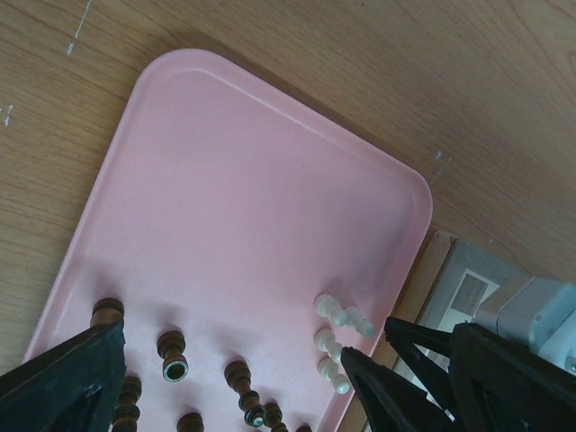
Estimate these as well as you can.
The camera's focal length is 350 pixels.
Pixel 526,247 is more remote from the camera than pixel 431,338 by 0.123 metres.
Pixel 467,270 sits 0.279 metres from the camera.
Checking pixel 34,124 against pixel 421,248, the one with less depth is pixel 34,124.
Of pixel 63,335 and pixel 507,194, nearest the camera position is pixel 63,335.
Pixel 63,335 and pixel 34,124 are 0.114 metres apart.
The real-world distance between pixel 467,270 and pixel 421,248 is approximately 0.038 metres.
